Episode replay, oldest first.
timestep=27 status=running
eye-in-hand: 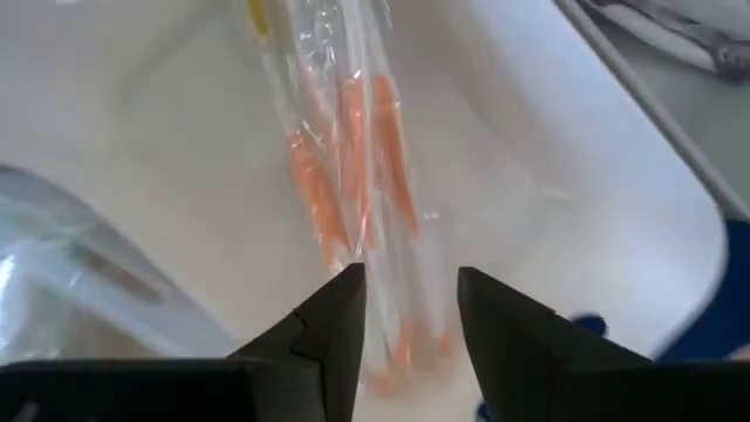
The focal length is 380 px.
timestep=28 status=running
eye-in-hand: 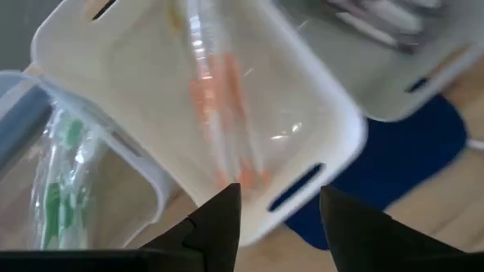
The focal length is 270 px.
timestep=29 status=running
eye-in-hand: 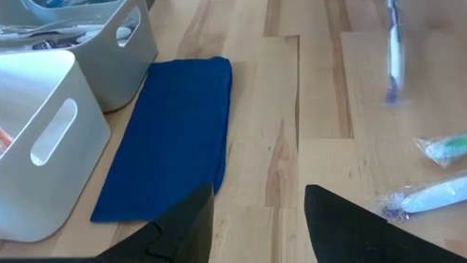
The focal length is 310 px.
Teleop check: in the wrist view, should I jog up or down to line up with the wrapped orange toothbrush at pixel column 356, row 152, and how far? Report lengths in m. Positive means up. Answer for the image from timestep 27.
0.024
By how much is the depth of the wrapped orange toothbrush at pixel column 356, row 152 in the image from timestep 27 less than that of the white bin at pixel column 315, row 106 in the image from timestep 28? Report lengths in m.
0.082
